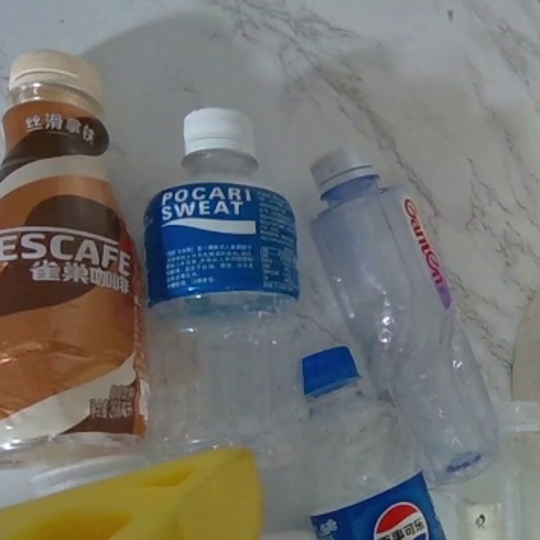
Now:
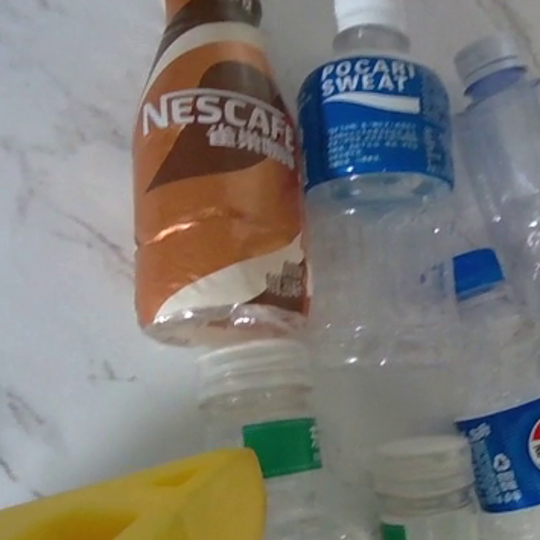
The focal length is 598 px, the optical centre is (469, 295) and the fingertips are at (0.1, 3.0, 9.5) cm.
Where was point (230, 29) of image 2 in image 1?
[66, 163]
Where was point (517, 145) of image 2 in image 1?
[367, 249]
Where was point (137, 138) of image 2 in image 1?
out of view
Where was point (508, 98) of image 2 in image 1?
[358, 205]
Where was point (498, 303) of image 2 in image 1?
[351, 398]
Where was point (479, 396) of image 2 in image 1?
[325, 494]
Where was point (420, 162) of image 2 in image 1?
[256, 279]
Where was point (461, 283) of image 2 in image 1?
[312, 383]
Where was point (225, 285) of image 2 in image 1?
[42, 417]
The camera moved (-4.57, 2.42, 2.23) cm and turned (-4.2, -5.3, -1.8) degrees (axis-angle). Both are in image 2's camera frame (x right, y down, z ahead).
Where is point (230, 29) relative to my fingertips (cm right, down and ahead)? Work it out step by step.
Match in image 1: (66, 163)
Lens distortion: small
With the camera's turn undone = (66, 163) rotated by (4.2, 5.3, 1.8) degrees = (140, 113)
Parallax in x = 140 - 230 = -90 px
Pixels from centre = 140 - 469 = -329 px
Depth = (focal length * move right - pixels from centre * move ahead) / parallax = (598 * (-4.57) - (-329) * 2.23) / (-90) = (-2732.86 - (-733.67)) / (-90) = -1999.19 / (-90) = 22.2 cm
Right of the camera: about -9.0 cm
Down from the camera: about -10.0 cm
Offset = (right, down, depth) - fingertips = (-9.0, -10.0, 22.2) - (0.1, 3.0, 9.5) = (-9.1, -13.0, 12.7) cm
Between the fingers? no
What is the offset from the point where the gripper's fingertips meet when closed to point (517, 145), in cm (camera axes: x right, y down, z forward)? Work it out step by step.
Match in image 1: (367, 249)
Lens distortion: small
With the camera's turn undone = (367, 249) rotated by (4.2, 5.3, 1.8) degrees = (425, 203)
Parallax in x = 425 - 517 = -92 px
Pixels from centre = 425 - 469 = -44 px
Depth = (focal length * move right - pixels from centre * move ahead) / parallax = (598 * (-4.57) - (-44) * 2.23) / (-92) = (-2732.86 - (-98.12)) / (-92) = -2634.74 / (-92) = 28.6 cm
Right of the camera = (x - centre x) * depth / focal length = (517 - 469) * 28.6 / 598 = 2.3 cm
Down from the camera = (y - centre y) * depth / focal length = (145 - 295) * 28.6 / 598 = -7.2 cm
Offset = (right, down, depth) - fingertips = (2.3, -7.2, 28.6) - (0.1, 3.0, 9.5) = (2.2, -10.2, 19.1) cm
Between the fingers? no
